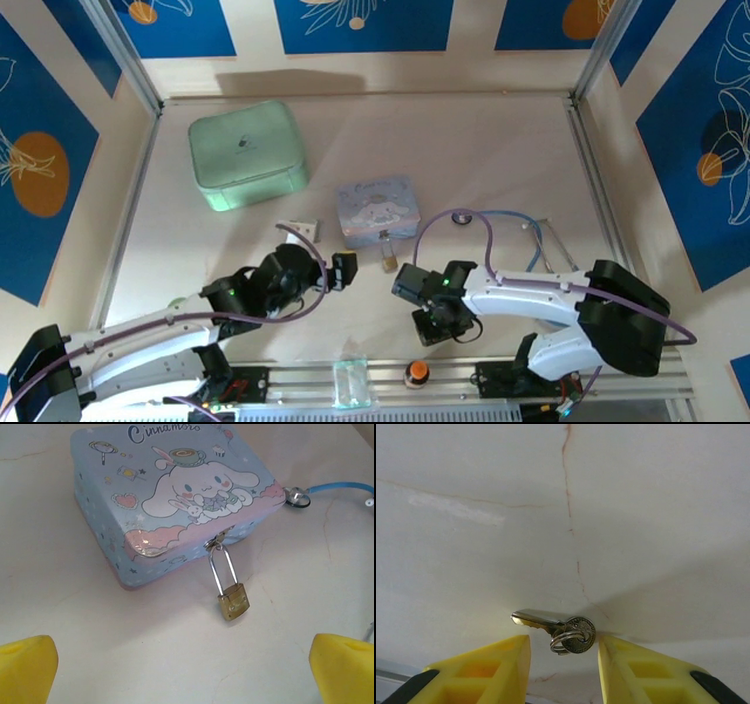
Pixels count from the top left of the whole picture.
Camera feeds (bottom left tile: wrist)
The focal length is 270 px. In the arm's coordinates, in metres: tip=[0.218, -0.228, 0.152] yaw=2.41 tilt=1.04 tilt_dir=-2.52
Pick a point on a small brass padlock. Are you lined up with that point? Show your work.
Small brass padlock: pixel (232, 600)
Going straight down, the gripper lands at: (121, 684)
Gap right in the picture ≈ 0.092 m
Gap up in the picture ≈ 0.072 m
Picture right, in the arm's axes = (cos(yaw), sin(yaw)) = (cos(2.41), sin(2.41)) = (-0.744, 0.668)
Picture up, in the arm's axes = (-sin(yaw), cos(yaw)) = (-0.668, -0.744)
Move = gap right × picture right + gap up × picture up = 0.092 × (-0.744, 0.668) + 0.072 × (-0.668, -0.744) = (-0.117, 0.008) m
New position = tip + move = (0.218, -0.228) + (-0.117, 0.008) = (0.101, -0.220) m
Length of the move = √((-0.117)² + 0.008²) = 0.117 m
Lined up (within 0.02 m)? 0.117 ≥ 0.02, so no
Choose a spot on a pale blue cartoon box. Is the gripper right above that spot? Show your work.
Pale blue cartoon box: pixel (171, 489)
Going straight down, the gripper lands at: (121, 684)
Gap right in the picture ≈ 0.013 m
Gap up in the picture ≈ 0.137 m
Picture right, in the arm's axes = (cos(yaw), sin(yaw)) = (cos(2.41), sin(2.41)) = (-0.744, 0.668)
Picture up, in the arm's axes = (-sin(yaw), cos(yaw)) = (-0.668, -0.744)
Move = gap right × picture right + gap up × picture up = 0.013 × (-0.744, 0.668) + 0.137 × (-0.668, -0.744) = (-0.101, -0.093) m
New position = tip + move = (0.218, -0.228) + (-0.101, -0.093) = (0.117, -0.321) m
Length of the move = √((-0.101)² + (-0.093)²) = 0.137 m
Lined up (within 0.02 m)? 0.137 ≥ 0.02, so no
